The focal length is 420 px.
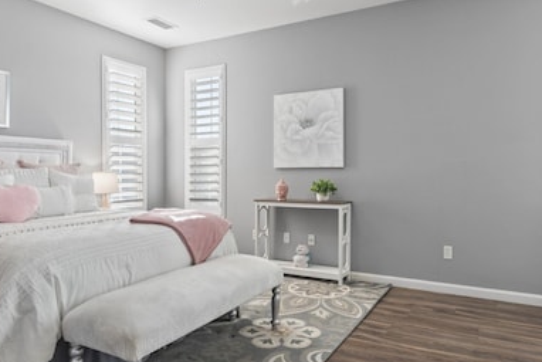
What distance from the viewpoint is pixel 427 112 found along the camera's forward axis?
398cm

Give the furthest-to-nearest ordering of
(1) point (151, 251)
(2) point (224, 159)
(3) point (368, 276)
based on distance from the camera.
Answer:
1. (2) point (224, 159)
2. (3) point (368, 276)
3. (1) point (151, 251)

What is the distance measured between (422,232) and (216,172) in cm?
254

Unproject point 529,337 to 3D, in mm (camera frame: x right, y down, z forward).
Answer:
(1792, 1078, 2903)

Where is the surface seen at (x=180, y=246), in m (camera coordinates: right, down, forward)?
(-0.58, 0.42, 2.74)

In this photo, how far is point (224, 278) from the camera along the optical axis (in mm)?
2520

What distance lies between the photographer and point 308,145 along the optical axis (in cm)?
459

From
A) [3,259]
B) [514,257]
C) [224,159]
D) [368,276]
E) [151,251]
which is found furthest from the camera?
[224,159]

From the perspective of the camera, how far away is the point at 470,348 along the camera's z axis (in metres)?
2.72

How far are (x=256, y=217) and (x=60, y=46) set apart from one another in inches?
107

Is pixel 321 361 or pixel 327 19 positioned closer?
pixel 321 361

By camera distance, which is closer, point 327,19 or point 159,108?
point 327,19

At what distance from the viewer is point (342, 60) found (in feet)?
14.5

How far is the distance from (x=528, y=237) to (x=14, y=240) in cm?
378

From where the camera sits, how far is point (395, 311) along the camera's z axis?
3.41 meters

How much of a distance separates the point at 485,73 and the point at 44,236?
12.1 feet

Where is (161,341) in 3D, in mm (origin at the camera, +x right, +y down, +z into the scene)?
(-512, 747, 1971)

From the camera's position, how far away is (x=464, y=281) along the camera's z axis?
12.5 feet

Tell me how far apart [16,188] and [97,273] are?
4.00ft

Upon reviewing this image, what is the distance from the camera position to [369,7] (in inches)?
167

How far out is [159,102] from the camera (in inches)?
217

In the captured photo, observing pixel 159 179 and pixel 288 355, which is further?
pixel 159 179

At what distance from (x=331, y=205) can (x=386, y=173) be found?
0.65 metres
